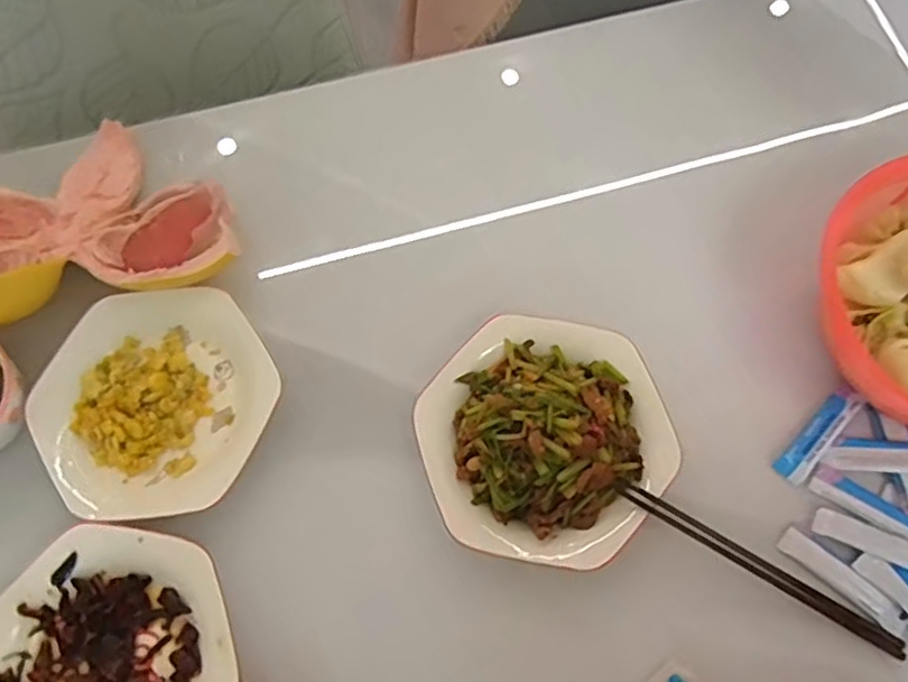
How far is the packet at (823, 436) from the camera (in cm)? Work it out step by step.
Endpoints: (856, 393), (784, 479)
True span ≈ 9.5 cm
Span in the image = √((856 − 784)² + (479 − 393)²) = 112 px
Focal length ≈ 690 px
Depth = focal length × true span ÷ span in the image = 690 × 9.5 ÷ 112 = 58.5 cm
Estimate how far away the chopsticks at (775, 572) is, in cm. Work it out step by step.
Endpoints: (619, 486), (905, 653)
True span ≈ 25.9 cm
Span in the image = √((905 − 619)² + (653 − 486)²) = 331 px
Depth = focal length × true span ÷ span in the image = 690 × 25.9 ÷ 331 = 54.0 cm
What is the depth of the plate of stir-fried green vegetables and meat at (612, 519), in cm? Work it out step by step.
Endpoints: (416, 442), (679, 442)
True span ≈ 21.9 cm
Span in the image = 679 − 416 = 263 px
Depth = focal length × true span ÷ span in the image = 690 × 21.9 ÷ 263 = 57.5 cm
